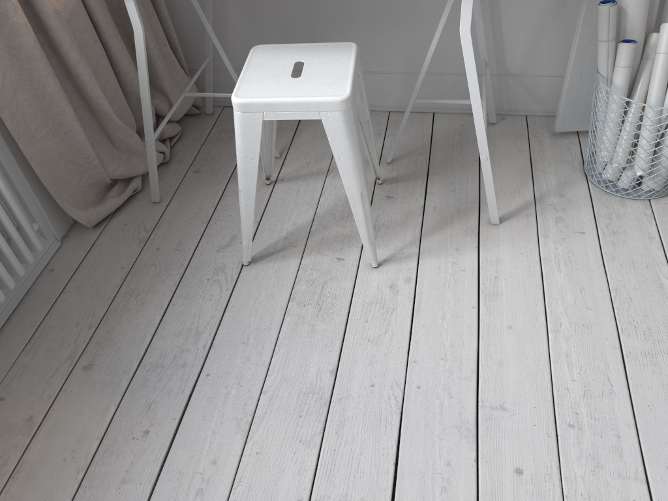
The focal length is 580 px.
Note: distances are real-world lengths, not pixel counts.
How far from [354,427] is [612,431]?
22.7 inches

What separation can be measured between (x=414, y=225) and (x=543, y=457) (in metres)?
0.79

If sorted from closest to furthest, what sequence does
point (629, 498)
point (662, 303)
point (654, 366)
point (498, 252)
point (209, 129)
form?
point (629, 498) < point (654, 366) < point (662, 303) < point (498, 252) < point (209, 129)

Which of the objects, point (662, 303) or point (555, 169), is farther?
point (555, 169)

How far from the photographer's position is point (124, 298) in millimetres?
1688

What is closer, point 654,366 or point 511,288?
point 654,366

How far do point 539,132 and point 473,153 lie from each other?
0.27 metres

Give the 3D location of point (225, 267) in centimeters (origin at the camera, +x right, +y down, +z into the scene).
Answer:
(-33, 6, 175)

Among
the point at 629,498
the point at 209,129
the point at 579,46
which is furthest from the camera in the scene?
the point at 209,129

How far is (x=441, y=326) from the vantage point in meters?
1.53

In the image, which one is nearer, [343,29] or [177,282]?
[177,282]

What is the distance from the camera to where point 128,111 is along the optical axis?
198cm

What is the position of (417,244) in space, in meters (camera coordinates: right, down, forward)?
(0.25, -0.01, 1.75)

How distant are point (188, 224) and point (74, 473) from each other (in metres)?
0.84

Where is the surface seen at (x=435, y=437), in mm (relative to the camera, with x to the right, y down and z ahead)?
(230, 428, 1312)

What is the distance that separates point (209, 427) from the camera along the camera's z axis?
1.37 meters

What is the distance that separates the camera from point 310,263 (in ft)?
5.68

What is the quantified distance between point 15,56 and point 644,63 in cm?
176

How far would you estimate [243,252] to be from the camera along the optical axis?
1.72 meters

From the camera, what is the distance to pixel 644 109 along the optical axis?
1735mm

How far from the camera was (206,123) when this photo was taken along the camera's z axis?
2331 mm

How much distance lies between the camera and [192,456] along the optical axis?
1323 mm

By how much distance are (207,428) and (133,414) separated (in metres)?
0.20
